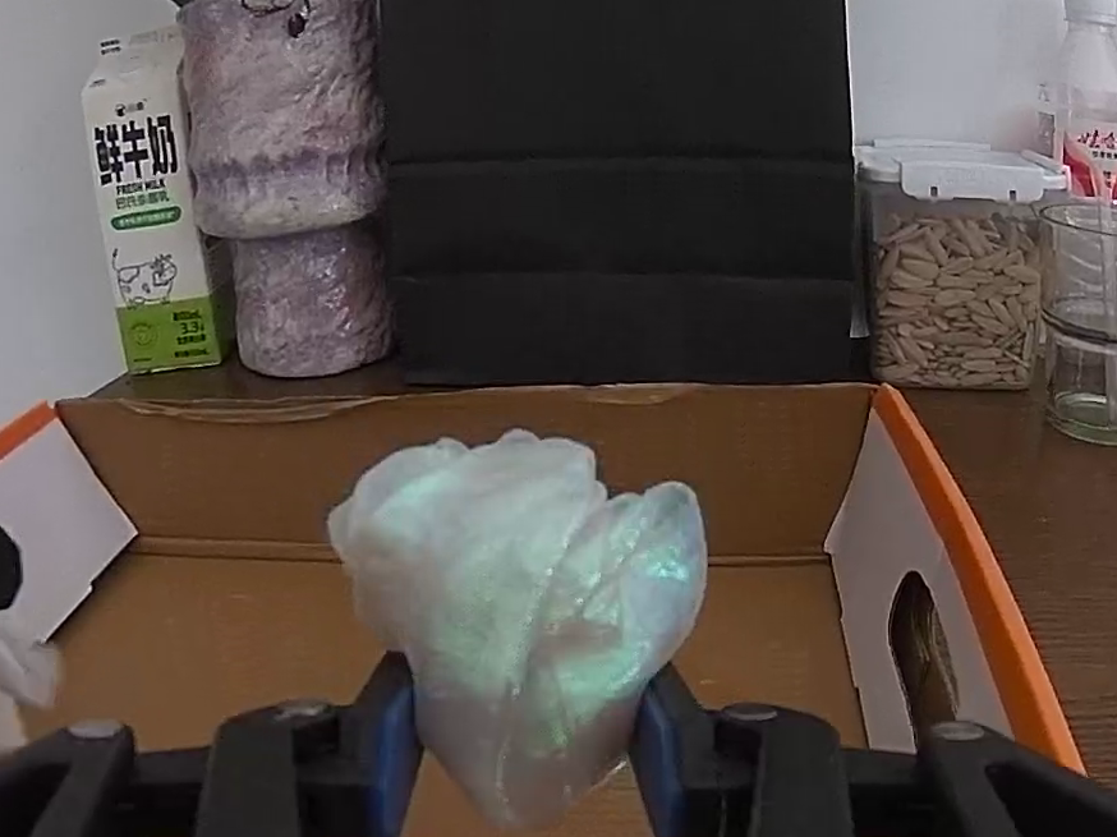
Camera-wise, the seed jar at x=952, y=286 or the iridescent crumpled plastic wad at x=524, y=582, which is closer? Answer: the iridescent crumpled plastic wad
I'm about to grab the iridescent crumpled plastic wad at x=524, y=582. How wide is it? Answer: ~4.6 cm
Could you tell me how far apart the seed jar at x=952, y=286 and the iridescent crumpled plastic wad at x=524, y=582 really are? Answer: ~42.6 cm
